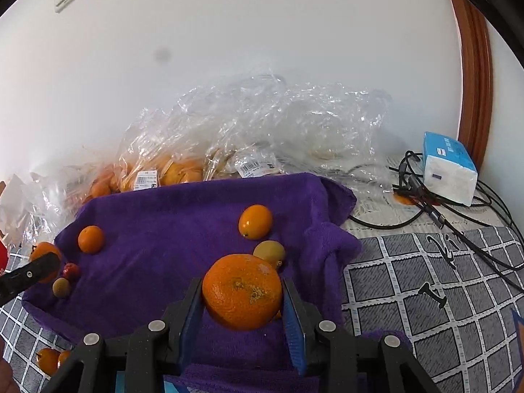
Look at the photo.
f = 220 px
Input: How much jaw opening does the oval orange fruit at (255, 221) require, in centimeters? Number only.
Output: 3.2
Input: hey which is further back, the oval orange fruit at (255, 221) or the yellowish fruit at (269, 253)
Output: oval orange fruit
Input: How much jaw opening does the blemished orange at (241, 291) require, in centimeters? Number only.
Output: 3.9
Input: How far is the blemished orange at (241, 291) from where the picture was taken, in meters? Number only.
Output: 0.100
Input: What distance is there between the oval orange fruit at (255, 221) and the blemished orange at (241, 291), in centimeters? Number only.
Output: 12.2
